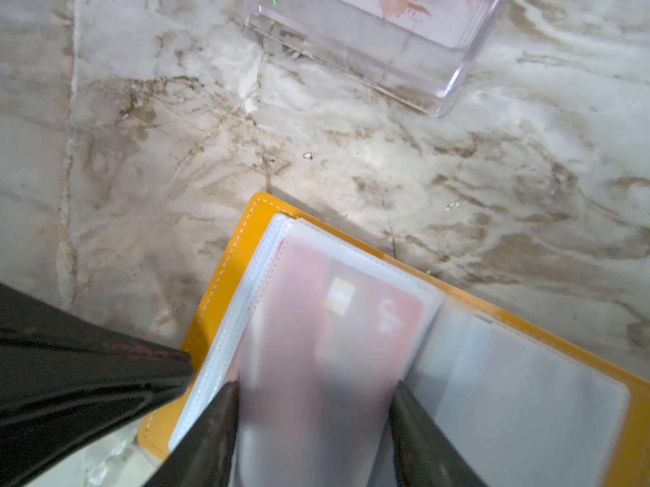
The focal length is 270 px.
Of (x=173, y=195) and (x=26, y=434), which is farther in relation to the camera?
(x=173, y=195)

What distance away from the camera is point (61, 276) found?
11.7cm

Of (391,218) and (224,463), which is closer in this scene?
(224,463)

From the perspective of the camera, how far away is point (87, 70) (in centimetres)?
13.3

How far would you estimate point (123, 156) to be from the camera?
12.5cm

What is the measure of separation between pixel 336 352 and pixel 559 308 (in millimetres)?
87

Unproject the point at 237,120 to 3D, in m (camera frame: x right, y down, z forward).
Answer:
(-0.041, -0.053, 0.125)

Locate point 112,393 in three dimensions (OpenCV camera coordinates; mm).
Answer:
(-63, 42, 78)

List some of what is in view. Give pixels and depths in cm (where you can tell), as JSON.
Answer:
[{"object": "clear acrylic stand", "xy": [445, 84]}, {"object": "dark red credit card", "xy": [352, 321], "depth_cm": 9.3}, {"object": "mustard-yellow card holder", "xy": [226, 303], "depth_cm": 10.5}]

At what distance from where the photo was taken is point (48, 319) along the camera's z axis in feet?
0.237

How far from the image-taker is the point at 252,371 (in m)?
0.093

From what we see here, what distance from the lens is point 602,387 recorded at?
0.092 m

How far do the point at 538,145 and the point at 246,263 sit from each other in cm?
12.9

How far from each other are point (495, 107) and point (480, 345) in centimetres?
9.4

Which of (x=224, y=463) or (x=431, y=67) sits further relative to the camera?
(x=431, y=67)

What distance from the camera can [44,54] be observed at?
0.443 ft

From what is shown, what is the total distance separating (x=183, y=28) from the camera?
133 mm

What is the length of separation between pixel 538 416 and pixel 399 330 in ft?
0.163
